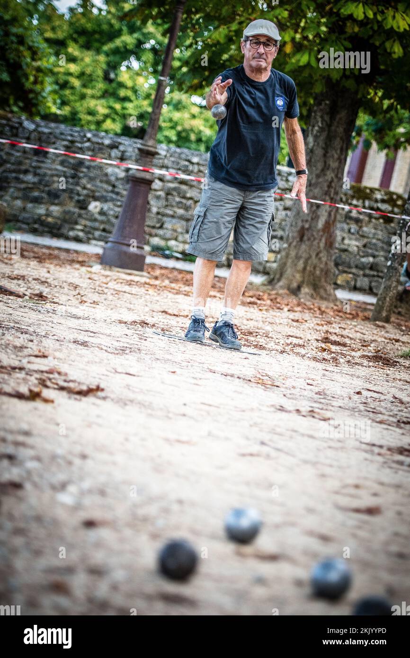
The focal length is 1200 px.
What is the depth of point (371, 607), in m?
2.56
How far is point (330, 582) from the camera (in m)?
2.65
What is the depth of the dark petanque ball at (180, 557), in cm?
261.1
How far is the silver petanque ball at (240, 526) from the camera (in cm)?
298.0
